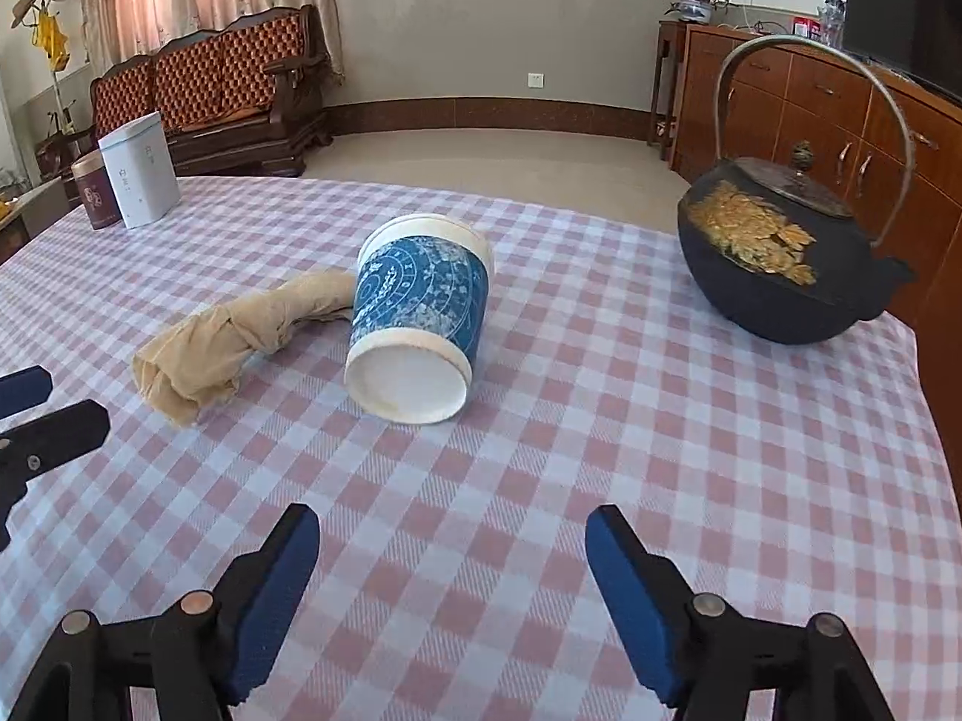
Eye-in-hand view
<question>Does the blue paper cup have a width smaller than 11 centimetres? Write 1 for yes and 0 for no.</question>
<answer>1</answer>
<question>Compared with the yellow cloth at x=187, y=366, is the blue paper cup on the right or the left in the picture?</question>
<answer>right</answer>
